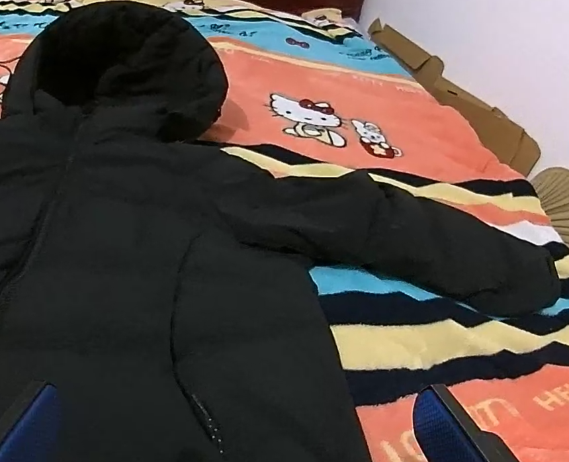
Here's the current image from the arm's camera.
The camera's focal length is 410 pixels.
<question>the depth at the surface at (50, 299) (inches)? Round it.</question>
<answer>10</answer>
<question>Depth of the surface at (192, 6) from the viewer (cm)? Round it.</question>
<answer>130</answer>
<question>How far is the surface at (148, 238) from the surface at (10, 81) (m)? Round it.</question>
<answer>0.33</answer>
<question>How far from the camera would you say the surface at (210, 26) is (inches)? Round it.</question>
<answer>44</answer>
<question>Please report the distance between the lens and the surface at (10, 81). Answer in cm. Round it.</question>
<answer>45</answer>
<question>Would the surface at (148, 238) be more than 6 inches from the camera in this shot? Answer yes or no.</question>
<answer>yes</answer>
